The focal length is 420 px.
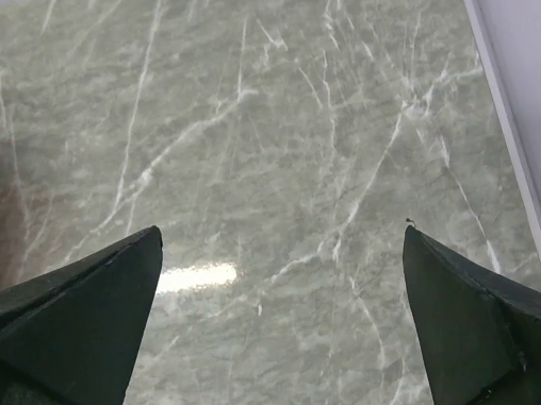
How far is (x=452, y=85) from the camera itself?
1.358 feet

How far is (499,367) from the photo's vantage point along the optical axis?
7.6 cm

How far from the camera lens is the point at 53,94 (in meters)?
0.50

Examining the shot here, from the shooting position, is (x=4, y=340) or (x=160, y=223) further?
(x=160, y=223)

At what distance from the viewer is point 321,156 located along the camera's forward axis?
0.42m

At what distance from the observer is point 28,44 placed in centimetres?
52.4

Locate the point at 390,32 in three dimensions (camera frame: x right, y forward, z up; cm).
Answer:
(13.0, 43.9, 18.5)

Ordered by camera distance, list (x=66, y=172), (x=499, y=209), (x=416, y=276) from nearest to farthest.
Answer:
(x=416, y=276) < (x=499, y=209) < (x=66, y=172)

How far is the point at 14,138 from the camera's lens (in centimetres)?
49.7

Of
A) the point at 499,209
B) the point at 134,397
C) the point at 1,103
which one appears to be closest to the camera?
the point at 499,209

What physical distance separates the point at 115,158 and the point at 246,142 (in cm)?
14.7

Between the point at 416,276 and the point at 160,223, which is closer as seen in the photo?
the point at 416,276

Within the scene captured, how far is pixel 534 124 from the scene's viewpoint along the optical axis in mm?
378

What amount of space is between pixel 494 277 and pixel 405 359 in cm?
30.7

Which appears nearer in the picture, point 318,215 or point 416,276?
point 416,276

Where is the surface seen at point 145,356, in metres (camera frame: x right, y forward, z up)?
(-0.120, 0.413, -0.148)

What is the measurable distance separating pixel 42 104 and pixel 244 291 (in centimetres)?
32.9

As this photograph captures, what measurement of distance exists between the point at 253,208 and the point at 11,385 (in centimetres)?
35.1

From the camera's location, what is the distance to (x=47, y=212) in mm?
467

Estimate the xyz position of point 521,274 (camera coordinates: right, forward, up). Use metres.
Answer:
(0.226, 0.365, -0.065)

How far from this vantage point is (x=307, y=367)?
38.3cm

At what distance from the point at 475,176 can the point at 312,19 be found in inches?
9.65
